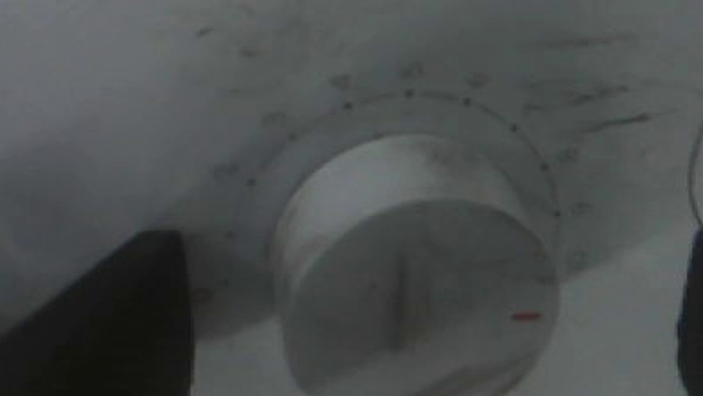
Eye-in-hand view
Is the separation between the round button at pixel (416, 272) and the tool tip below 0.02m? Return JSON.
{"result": true}

